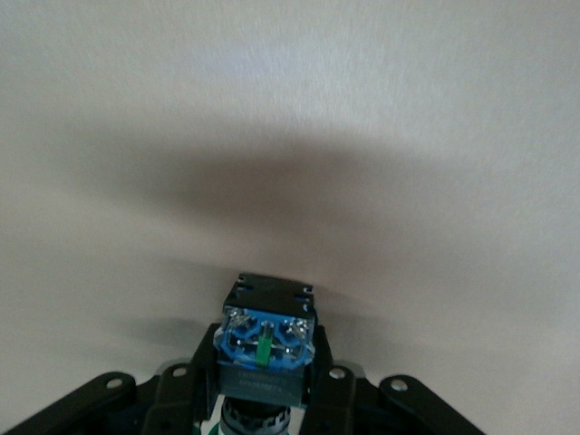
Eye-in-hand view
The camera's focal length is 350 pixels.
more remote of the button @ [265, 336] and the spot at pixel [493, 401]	the spot at pixel [493, 401]
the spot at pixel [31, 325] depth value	0.16 m
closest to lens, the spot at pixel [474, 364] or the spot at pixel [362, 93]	the spot at pixel [362, 93]
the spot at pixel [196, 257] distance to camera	0.15 m
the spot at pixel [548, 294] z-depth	0.15 m
